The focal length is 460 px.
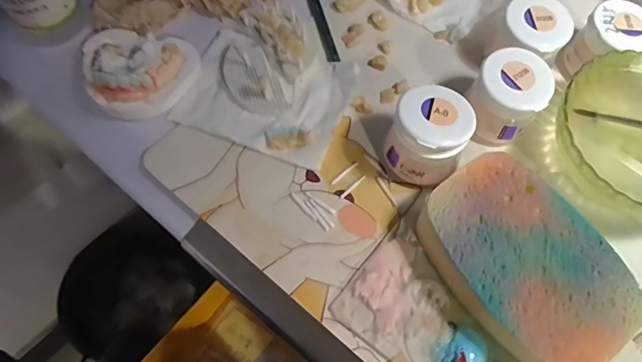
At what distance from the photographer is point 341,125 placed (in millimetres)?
340

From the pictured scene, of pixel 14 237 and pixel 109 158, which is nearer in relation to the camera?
pixel 109 158

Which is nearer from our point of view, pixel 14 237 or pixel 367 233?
pixel 367 233

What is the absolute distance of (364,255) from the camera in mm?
302

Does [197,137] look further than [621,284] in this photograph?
Yes

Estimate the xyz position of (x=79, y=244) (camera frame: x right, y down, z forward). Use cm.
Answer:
(-46.6, 12.5, 94.1)

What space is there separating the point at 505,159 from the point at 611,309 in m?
0.109

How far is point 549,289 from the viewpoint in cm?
25.4

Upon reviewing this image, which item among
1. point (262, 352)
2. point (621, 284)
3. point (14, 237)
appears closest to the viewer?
point (621, 284)

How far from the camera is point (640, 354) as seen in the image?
0.270m

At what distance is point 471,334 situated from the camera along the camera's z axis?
0.274 meters

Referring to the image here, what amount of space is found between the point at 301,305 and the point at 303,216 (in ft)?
0.195

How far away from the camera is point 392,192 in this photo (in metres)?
0.320

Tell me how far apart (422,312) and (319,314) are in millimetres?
65

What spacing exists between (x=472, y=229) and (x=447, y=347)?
0.241ft

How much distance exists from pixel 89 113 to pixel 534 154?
0.334 meters

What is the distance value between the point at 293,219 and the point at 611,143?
23.7 cm

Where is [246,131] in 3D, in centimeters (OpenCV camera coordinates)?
(-5.3, -3.6, 34.0)

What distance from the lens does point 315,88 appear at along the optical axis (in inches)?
14.03

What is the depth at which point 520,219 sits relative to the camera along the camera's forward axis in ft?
0.896

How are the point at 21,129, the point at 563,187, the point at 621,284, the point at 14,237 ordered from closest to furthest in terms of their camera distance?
the point at 621,284
the point at 563,187
the point at 21,129
the point at 14,237

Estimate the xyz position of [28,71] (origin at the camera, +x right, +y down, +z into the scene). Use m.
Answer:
(-0.232, -0.087, 0.395)

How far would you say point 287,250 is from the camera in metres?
0.305
